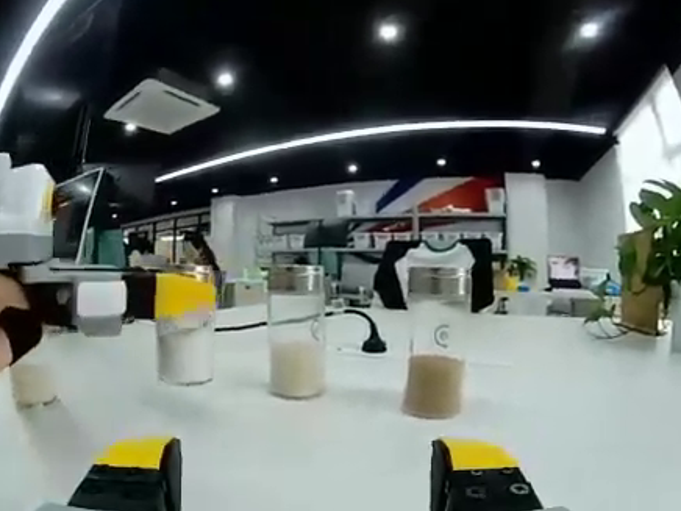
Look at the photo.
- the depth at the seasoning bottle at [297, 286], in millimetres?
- Maybe 286 mm.
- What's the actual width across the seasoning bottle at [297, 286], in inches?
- Approximately 2.0 in.
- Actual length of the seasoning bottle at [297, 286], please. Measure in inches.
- around 4.7 in
